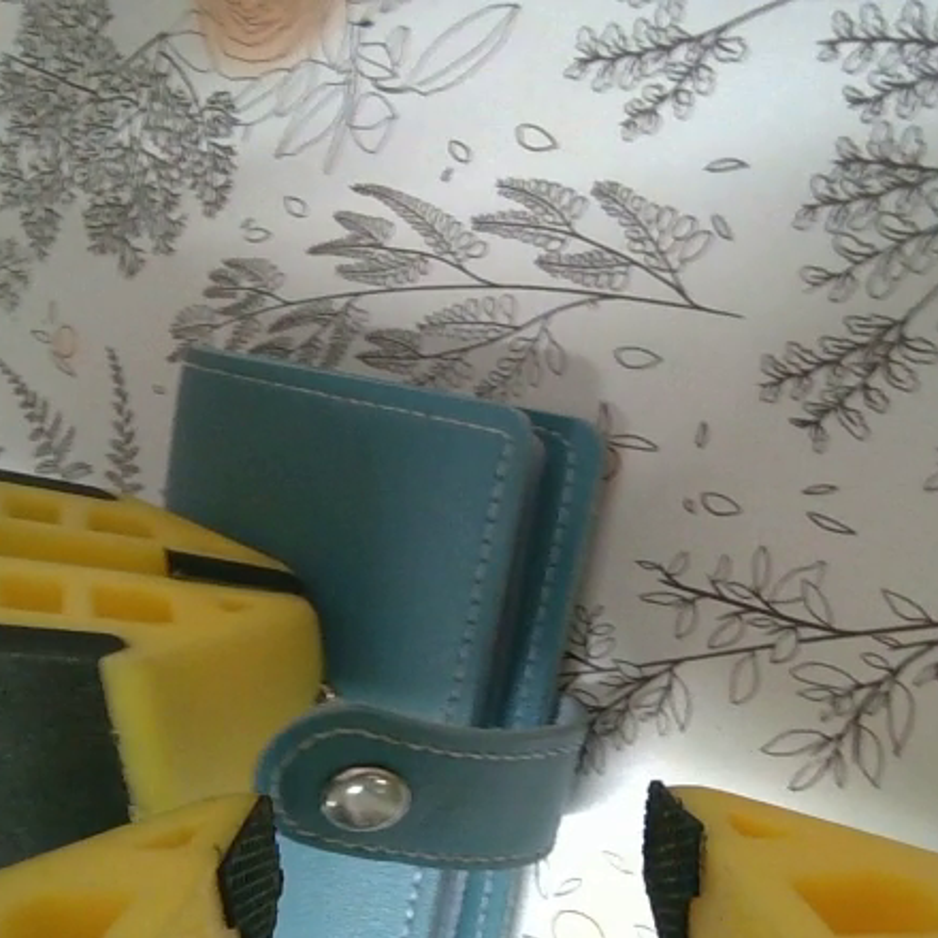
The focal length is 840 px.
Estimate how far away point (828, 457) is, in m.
0.105
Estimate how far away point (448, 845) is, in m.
0.102
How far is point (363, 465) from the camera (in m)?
0.123
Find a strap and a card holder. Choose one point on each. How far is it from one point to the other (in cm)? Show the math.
Strap: pixel (472, 798), depth: about 10.1 cm
Card holder: pixel (429, 512), depth: about 11.7 cm
Offset in the image plane: about 3.5 cm
Depth offset = 11.7 - 10.1 = 1.6 cm
Straight-line distance = sqrt(offset in the image plane^2 + depth offset^2) = sqrt(3.5^2 + 1.6^2) = 3.8 cm
